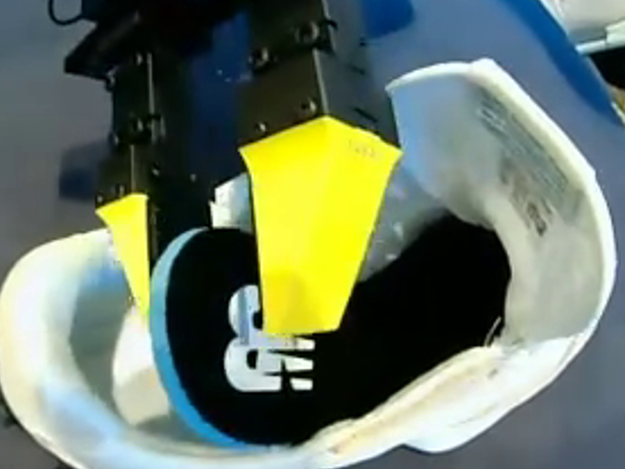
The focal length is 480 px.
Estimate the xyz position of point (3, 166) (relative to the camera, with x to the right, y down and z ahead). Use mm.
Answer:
(-171, -45, 230)

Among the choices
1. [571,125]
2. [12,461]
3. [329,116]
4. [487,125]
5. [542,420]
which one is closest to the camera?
[329,116]

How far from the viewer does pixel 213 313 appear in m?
0.104

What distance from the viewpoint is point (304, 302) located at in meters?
0.089

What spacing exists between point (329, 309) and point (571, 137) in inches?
14.34

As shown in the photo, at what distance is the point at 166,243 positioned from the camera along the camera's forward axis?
0.361 feet

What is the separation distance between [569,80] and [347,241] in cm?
43.7

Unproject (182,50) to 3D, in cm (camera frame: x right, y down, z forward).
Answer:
(-3.5, -5.5, 13.0)

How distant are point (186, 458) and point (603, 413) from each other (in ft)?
0.864

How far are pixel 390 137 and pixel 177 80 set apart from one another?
2.51 inches

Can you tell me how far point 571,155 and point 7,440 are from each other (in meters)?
0.227

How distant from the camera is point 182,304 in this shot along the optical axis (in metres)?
0.096

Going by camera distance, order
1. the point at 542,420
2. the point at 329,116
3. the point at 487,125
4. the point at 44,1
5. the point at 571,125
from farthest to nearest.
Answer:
the point at 571,125 > the point at 44,1 > the point at 542,420 > the point at 487,125 > the point at 329,116

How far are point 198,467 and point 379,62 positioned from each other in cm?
30.7

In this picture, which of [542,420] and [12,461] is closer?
[12,461]

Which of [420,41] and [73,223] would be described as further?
[420,41]

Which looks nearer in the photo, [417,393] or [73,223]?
[417,393]

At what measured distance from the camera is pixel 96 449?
0.097 m

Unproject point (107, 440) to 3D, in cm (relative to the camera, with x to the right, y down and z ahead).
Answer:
(-4.7, 4.8, 9.8)

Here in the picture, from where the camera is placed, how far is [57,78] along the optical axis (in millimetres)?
270

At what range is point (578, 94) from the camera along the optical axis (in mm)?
402

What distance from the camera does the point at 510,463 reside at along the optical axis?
21.7 centimetres

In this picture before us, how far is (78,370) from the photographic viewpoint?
0.098 m
